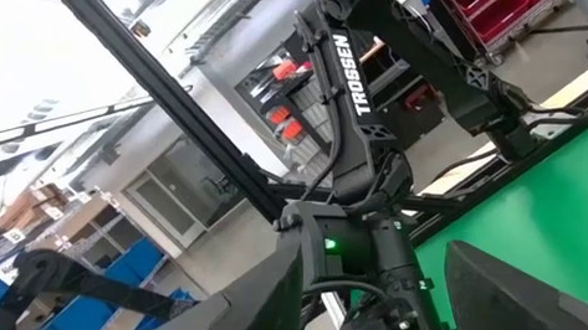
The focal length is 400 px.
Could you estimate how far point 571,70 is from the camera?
97.96 inches

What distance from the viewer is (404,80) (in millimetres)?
3765

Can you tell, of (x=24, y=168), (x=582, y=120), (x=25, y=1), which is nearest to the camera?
(x=582, y=120)

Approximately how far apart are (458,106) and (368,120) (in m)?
0.226

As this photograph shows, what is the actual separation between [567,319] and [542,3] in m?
4.326

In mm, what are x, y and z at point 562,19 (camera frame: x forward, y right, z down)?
(3360, 2349, -1282)

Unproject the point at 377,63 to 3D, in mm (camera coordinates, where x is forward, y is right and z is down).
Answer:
(3808, 796, -954)

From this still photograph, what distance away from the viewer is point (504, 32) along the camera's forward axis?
11.663 feet

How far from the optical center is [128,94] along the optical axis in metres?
4.317

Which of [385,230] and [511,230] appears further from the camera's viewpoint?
[511,230]

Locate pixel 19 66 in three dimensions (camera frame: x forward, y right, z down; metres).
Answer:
(3.420, -2.147, -0.769)

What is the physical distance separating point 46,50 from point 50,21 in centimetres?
23.7

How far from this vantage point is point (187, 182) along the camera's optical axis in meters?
5.022

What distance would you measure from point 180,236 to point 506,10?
420.4 cm

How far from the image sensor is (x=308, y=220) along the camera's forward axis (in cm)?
33.1

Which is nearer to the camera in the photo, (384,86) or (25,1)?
(25,1)

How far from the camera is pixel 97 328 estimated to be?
277.1cm

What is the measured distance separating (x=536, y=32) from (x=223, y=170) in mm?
3995

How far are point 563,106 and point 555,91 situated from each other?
87.80 inches

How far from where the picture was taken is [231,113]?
192.86 inches

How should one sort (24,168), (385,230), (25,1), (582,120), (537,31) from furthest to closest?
(24,168) → (537,31) → (25,1) → (582,120) → (385,230)

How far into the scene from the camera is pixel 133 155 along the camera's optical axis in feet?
16.139

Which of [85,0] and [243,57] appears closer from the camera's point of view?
[85,0]
